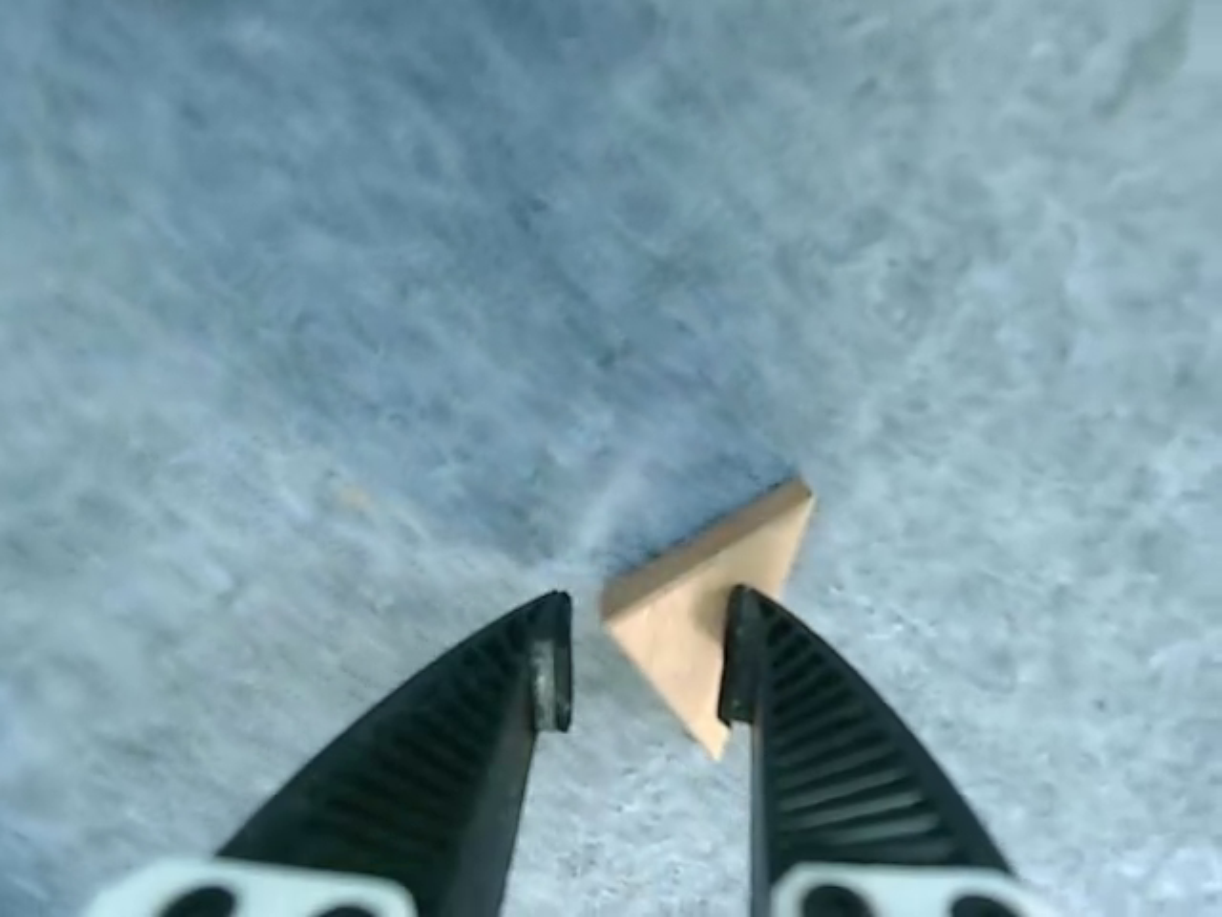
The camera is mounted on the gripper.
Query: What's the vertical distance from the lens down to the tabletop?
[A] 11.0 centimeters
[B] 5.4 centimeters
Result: A
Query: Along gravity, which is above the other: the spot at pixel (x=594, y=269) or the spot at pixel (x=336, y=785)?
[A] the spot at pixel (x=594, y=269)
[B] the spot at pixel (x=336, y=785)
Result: B
